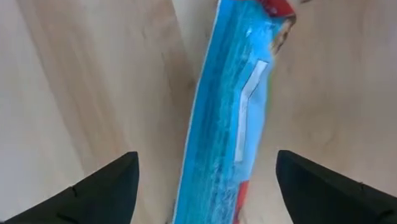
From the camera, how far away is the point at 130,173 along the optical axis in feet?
0.30

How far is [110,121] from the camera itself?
0.453 feet

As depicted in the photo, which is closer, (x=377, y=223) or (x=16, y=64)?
(x=377, y=223)

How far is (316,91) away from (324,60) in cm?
1.4

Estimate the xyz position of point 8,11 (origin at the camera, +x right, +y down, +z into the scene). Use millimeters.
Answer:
(-97, -52, 135)

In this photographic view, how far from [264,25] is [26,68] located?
12.1cm

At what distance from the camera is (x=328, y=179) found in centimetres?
7.9

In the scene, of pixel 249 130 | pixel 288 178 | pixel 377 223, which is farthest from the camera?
pixel 249 130

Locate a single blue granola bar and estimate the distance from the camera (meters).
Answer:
(228, 121), 0.115 meters

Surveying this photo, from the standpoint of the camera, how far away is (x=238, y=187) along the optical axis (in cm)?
12.1

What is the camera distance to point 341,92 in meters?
0.13

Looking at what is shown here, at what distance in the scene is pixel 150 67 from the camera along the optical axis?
133 millimetres

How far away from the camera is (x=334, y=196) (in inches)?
2.88

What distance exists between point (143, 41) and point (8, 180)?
10.9 cm

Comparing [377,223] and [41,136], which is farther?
[41,136]

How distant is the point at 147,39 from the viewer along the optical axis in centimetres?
13.2

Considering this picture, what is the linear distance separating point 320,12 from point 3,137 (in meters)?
0.17

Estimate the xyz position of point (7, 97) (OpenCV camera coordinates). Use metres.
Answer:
(-0.102, -0.008, 0.141)
